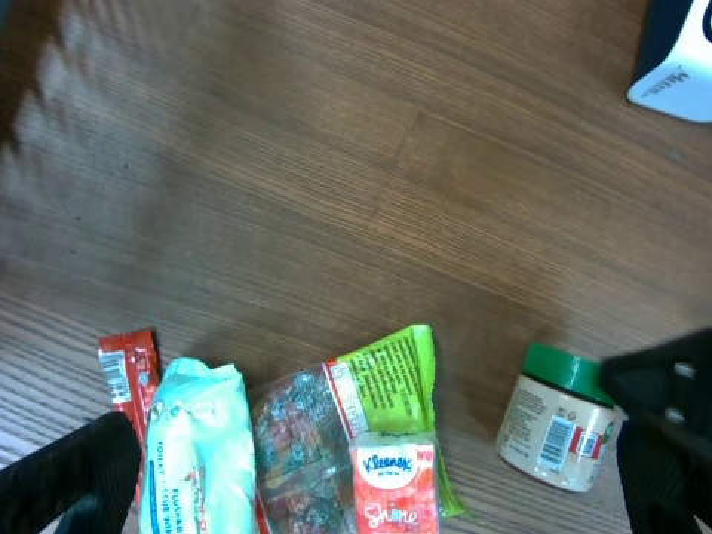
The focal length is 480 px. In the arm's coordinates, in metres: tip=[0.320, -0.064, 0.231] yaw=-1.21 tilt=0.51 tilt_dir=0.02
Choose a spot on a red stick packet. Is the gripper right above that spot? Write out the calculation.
Red stick packet: at (128, 349)
Going straight down, the gripper lands at: (314, 324)
Offset right in the picture ~ -0.119 m
Offset up in the picture ~ -0.015 m
Picture right, in the arm's axes = (cos(yaw), sin(yaw)) = (cos(-1.21), sin(-1.21)) = (0.353, -0.936)
Picture up, in the arm's axes = (-sin(yaw), cos(yaw)) = (0.936, 0.353)
Move = offset right * picture right + offset up * picture up = -0.119 * (0.353, -0.936) + (-0.015) * (0.936, 0.353) = (-0.056, 0.106) m
Target = tip + move = (0.320, -0.064) + (-0.056, 0.106) = (0.264, 0.042) m
Length of the move = sqrt((-0.056)**2 + 0.106**2) = 0.120 m
Lined up (within 0.02 m)? 0.120 >= 0.02, so no
